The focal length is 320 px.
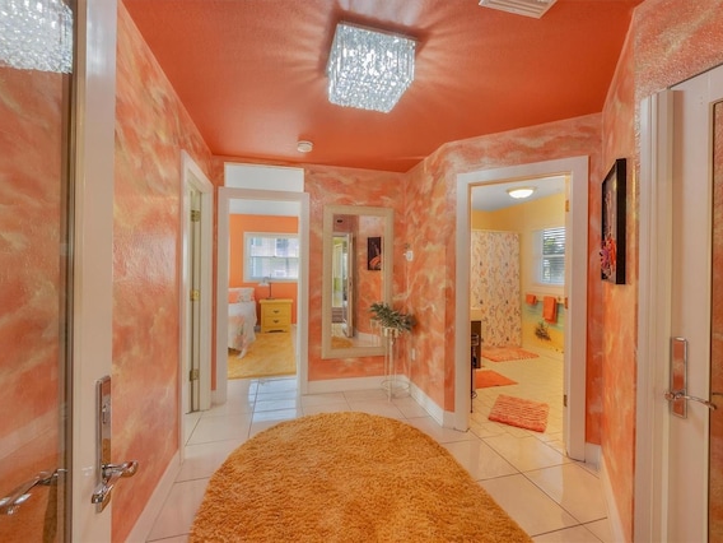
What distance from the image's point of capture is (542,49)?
4.99 ft

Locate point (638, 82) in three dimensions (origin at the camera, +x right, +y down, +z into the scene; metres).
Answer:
(1.17, -0.80, 1.31)

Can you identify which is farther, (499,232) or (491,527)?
(499,232)

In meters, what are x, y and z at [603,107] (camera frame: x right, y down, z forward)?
(1.58, -1.06, 2.03)

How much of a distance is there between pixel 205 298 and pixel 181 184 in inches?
48.6

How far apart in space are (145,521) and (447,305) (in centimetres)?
234

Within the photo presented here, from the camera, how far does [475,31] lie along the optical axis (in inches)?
55.8

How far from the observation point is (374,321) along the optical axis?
11.7 ft

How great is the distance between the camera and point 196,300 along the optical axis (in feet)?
9.77

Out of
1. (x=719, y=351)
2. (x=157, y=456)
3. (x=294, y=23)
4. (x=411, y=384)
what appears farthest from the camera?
(x=411, y=384)

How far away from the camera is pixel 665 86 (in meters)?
1.22

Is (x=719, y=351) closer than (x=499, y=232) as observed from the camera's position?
Yes

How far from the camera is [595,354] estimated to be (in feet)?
7.03

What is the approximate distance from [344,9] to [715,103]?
142 cm

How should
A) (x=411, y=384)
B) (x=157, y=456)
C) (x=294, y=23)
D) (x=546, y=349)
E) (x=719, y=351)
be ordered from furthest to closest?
(x=546, y=349), (x=411, y=384), (x=157, y=456), (x=294, y=23), (x=719, y=351)

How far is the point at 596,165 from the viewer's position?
213cm

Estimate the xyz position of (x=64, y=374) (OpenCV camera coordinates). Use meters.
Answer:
(-0.60, 0.21, 0.64)

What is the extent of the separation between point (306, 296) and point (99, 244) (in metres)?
2.69

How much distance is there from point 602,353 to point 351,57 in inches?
92.1

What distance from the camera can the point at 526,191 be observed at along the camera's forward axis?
13.5ft

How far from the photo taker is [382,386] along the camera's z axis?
3.52 m

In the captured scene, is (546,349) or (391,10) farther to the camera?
(546,349)

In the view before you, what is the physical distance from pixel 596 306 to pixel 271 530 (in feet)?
7.77
